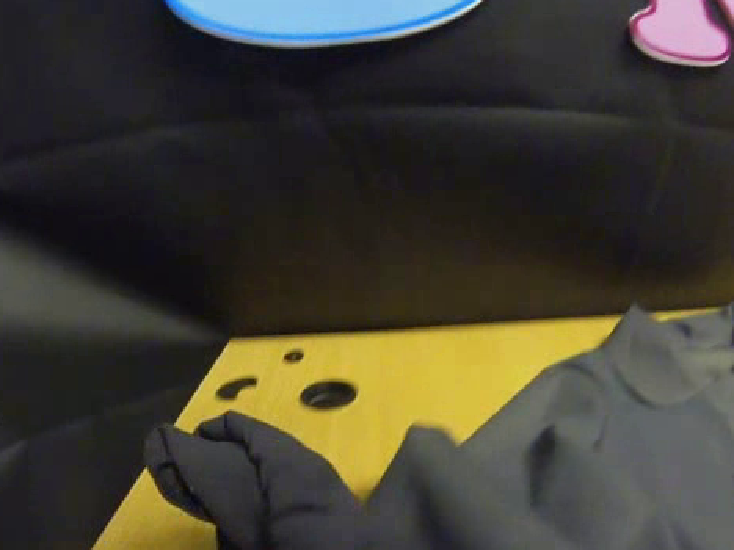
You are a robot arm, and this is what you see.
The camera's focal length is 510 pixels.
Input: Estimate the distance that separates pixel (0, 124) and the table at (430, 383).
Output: The distance is about 50.9 centimeters.
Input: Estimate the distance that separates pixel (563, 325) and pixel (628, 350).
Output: The distance is about 10.0 centimeters.
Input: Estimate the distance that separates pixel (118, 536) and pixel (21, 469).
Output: The distance is about 28.3 centimeters.
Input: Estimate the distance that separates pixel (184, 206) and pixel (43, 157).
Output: The distance is about 15.4 centimeters.
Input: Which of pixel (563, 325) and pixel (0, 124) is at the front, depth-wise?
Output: That's pixel (0, 124).
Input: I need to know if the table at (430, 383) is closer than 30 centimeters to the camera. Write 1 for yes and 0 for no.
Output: 0
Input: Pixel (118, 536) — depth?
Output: It's about 27.3 centimeters away.
